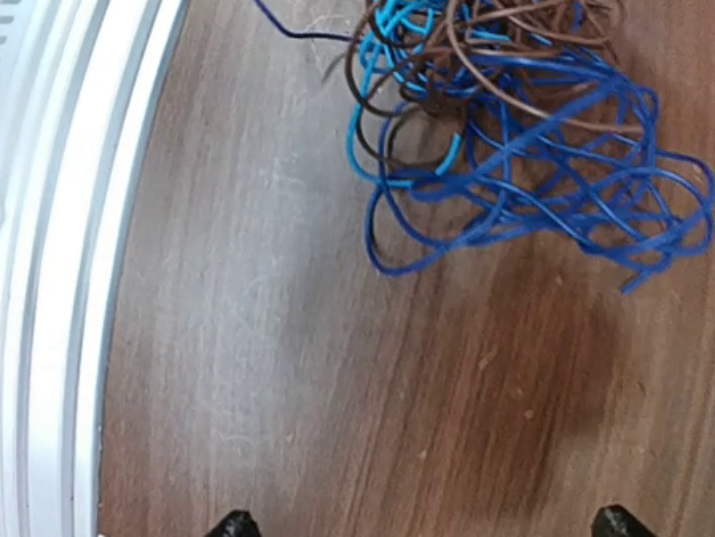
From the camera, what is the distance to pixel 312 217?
0.20 meters

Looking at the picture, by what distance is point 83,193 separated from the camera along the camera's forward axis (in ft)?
0.69

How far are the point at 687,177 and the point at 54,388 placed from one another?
27.6 cm

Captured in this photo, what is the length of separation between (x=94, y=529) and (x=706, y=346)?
273 mm

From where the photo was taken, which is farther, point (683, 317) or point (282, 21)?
point (282, 21)

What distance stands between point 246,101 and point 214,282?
0.230 feet

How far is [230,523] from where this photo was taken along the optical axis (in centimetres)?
8.8

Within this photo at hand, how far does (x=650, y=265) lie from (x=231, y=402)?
0.540 feet

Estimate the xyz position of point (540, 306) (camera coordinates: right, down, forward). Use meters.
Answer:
(0.064, 0.014, 0.182)

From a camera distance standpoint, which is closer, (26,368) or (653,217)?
(653,217)

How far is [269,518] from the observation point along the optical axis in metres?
0.20

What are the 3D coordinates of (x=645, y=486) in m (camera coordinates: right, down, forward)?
(0.108, 0.085, 0.175)

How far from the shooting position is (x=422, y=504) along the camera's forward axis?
0.19 meters

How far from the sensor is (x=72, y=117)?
0.21 meters

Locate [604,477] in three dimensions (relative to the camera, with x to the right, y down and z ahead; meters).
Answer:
(0.091, 0.080, 0.178)

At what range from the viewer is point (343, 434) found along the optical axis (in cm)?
19.4

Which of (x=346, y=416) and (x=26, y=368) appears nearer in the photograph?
(x=346, y=416)

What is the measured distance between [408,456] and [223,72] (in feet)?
0.53

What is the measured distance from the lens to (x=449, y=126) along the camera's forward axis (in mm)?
187

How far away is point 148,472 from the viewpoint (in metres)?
0.21

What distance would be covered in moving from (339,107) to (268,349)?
0.09m
